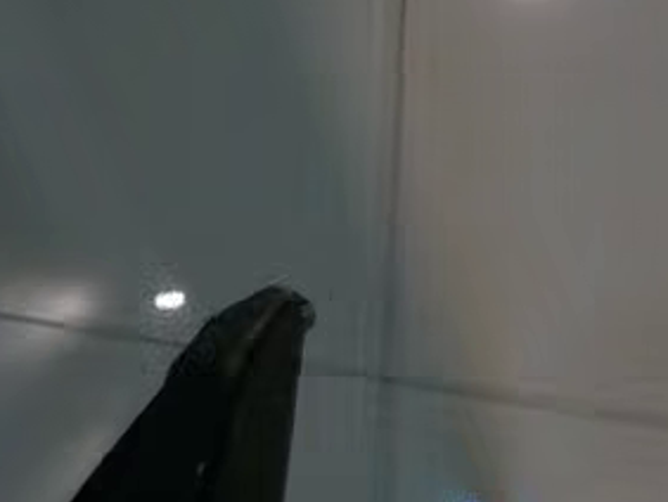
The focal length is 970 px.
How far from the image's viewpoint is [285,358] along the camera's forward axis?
0.335ft

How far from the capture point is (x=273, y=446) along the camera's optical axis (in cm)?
9.8

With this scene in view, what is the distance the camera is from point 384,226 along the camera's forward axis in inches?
29.11

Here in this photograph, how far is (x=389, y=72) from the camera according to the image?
0.683 metres

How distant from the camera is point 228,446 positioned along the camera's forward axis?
8.2 centimetres

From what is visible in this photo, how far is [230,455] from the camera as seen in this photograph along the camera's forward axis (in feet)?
0.271

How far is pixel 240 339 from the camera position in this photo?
0.094 meters

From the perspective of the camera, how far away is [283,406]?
10.1 cm

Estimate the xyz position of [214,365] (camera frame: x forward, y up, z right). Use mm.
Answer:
(90, -10, -11)

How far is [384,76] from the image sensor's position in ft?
2.247
